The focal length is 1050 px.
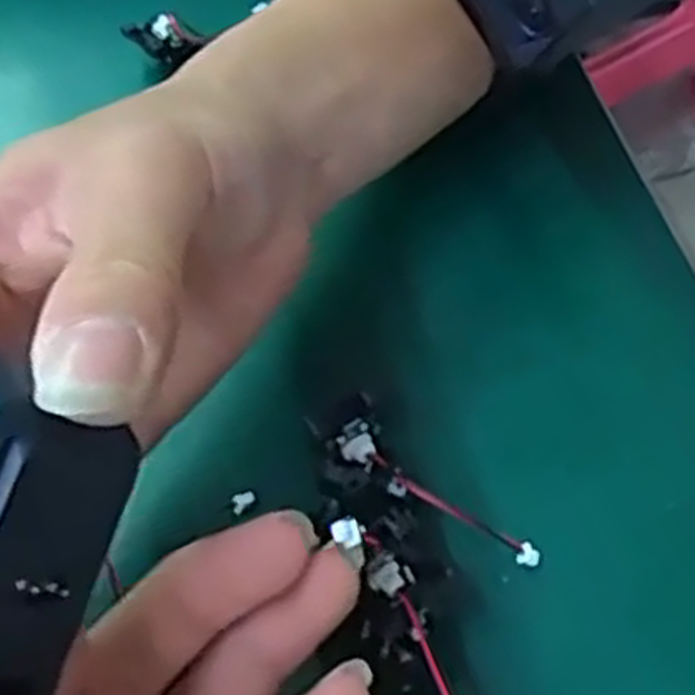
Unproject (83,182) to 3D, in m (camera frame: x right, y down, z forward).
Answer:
(-0.049, -0.032, 0.200)

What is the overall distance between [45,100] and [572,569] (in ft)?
0.805

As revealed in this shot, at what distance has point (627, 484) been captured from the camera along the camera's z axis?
0.264 m

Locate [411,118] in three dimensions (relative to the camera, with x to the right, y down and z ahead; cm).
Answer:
(1.8, -6.6, 29.4)

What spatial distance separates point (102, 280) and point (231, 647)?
0.074m

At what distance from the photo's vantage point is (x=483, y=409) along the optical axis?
28.8 cm

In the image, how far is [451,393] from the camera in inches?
11.54

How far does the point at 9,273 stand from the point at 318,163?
0.086m

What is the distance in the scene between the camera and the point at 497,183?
30.9 cm

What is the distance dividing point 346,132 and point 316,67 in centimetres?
1.9

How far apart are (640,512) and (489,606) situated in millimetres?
43

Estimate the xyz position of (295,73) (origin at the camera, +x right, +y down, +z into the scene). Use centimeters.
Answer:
(-1.3, -6.9, 25.8)

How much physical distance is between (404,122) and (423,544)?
11.5cm

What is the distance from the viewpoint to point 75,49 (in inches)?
15.69

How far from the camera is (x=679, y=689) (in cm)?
24.5

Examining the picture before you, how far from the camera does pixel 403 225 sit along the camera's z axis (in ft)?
1.018

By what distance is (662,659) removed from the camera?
0.248 meters

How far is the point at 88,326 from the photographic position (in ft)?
0.553
